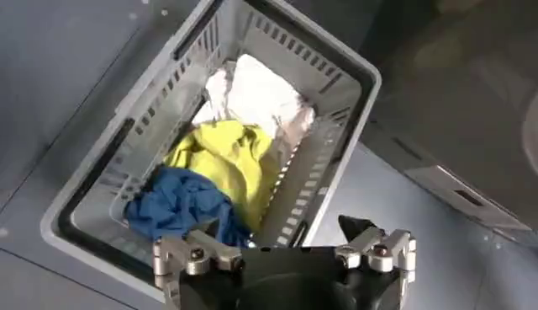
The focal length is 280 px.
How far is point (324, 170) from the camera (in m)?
0.420
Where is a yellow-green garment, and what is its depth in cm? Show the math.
Location: (223, 148)
Endpoints: (192, 130), (271, 191)
Span in pixels = √((271 - 192)² + (191 - 130)²) = 100 px
Real span ≈ 18.2 cm
Distance = focal length · real span / span in pixels = 280 · 18.2 / 100 = 51.0 cm
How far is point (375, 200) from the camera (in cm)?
66.3
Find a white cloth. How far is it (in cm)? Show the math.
Location: (255, 98)
Endpoints: (206, 82), (307, 129)
Span in pixels = √((307 - 206)² + (129 - 82)²) = 111 px
Real span ≈ 22.5 cm
Distance = focal length · real span / span in pixels = 280 · 22.5 / 111 = 56.8 cm
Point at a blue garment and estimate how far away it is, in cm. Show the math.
Location: (183, 202)
Endpoints: (130, 201), (232, 208)
Span in pixels = √((232 - 130)² + (208 - 201)²) = 102 px
Real span ≈ 17.6 cm
Distance = focal length · real span / span in pixels = 280 · 17.6 / 102 = 48.3 cm
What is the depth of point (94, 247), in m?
0.322
